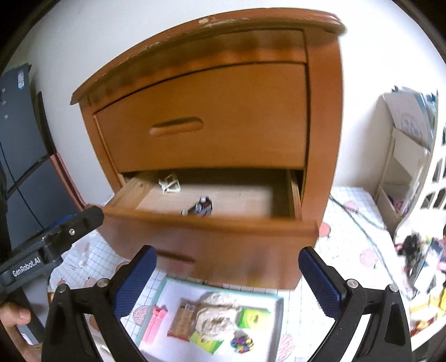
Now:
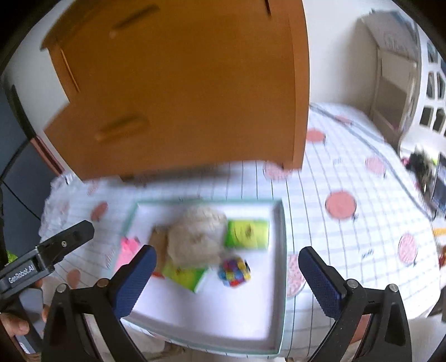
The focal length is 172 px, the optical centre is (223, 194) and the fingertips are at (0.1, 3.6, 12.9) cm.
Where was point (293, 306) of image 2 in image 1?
out of view
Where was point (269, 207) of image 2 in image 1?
[273, 299]
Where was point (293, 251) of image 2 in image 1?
[286, 332]
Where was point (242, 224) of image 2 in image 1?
[251, 312]
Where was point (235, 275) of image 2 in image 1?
[243, 346]
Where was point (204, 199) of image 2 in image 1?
[224, 287]
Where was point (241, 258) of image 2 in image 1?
[249, 336]
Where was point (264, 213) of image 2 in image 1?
[269, 305]
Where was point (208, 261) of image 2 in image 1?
[224, 335]
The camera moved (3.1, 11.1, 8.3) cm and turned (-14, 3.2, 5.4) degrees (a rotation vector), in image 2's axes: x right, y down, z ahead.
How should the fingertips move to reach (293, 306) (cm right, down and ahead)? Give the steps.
In image 1: out of view, so can't triangulate
Estimated depth ≈ 17.2 cm
Right of the camera ≈ 9.0 cm
Down from the camera ≈ 14.3 cm
Offset = (right, down, depth) - fingertips = (9.0, 14.3, 17.2) - (0.1, 3.6, 12.9) = (8.9, 10.7, 4.3) cm
Would the fingertips close on that exact spot? no
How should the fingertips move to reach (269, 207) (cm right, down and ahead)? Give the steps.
In image 1: (273, 299)
Lens distortion: too large to triangulate
Estimated depth ≈ 25.9 cm
Right of the camera ≈ 7.2 cm
Down from the camera ≈ 2.0 cm
Offset = (right, down, depth) - fingertips = (7.2, 2.0, 25.9) - (0.1, 3.6, 12.9) = (7.1, -1.6, 13.0) cm
Would the fingertips close on that exact spot? no
